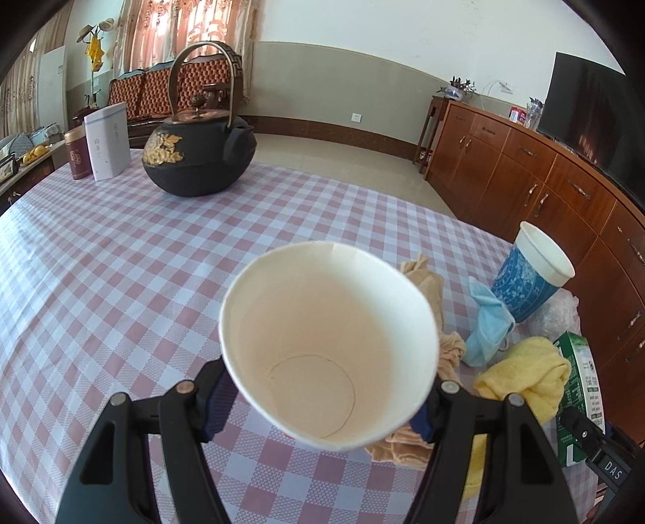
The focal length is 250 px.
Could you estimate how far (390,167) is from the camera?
1927 millimetres

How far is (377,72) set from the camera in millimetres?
1643

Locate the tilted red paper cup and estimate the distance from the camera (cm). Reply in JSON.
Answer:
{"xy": [329, 343], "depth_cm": 12.0}

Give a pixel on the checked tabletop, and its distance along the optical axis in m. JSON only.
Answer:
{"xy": [121, 262], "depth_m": 0.174}

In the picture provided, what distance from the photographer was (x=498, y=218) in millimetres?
1021

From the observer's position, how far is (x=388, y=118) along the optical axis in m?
1.981

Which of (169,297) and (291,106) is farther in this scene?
(291,106)

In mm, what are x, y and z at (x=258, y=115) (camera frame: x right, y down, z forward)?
(-557, -1568, 2023)

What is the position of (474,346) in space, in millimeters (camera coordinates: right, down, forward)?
(113, 51, 143)

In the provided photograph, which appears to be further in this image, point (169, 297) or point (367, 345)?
point (169, 297)

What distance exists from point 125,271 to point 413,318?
0.218 metres

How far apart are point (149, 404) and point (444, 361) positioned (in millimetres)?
146

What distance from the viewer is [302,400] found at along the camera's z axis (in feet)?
0.389

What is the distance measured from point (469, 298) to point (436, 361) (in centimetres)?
18.2

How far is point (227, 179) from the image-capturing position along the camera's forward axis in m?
0.260

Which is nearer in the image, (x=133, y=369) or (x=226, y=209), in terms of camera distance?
(x=133, y=369)

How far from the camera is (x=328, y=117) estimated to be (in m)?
2.032

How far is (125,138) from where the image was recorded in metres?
0.291

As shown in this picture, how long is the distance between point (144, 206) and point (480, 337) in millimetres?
361
